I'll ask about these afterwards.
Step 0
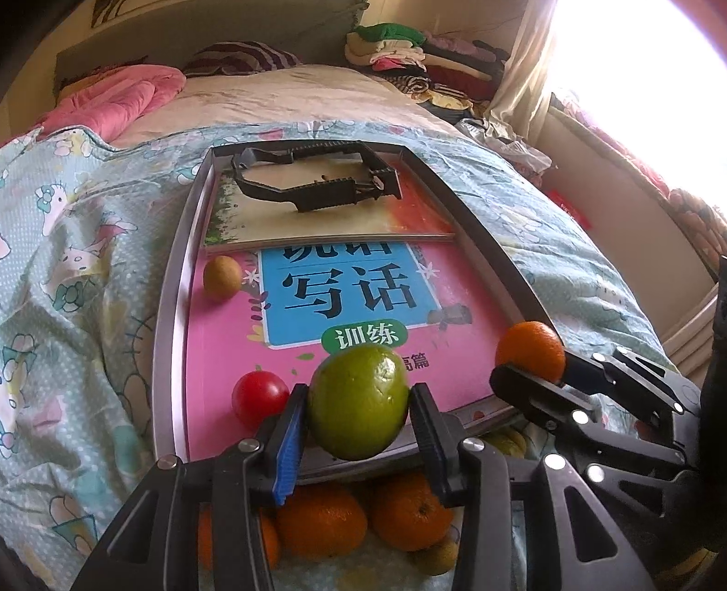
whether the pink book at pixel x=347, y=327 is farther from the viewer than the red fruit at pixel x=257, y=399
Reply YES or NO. YES
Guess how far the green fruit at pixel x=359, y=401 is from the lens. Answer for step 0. 95 millimetres
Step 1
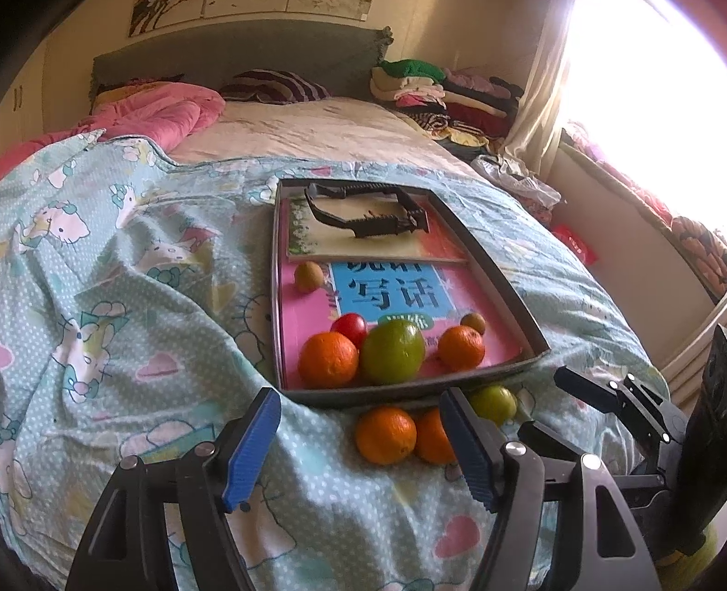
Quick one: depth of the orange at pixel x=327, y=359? 162 millimetres
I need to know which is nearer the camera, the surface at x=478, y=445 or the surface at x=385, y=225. the surface at x=478, y=445
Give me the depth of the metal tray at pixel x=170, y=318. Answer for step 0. 126 millimetres
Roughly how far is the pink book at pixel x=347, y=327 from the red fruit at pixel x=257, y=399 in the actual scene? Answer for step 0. 74 millimetres
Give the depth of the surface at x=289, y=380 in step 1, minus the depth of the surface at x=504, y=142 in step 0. -1021 millimetres
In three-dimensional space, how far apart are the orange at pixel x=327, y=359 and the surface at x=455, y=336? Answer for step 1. 102 millimetres
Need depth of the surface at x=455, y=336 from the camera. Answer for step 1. 206 millimetres
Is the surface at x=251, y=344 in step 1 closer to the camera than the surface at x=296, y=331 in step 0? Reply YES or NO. NO
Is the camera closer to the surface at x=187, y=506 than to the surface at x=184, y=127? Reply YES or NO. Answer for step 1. YES
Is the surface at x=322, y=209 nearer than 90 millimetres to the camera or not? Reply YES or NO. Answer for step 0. NO
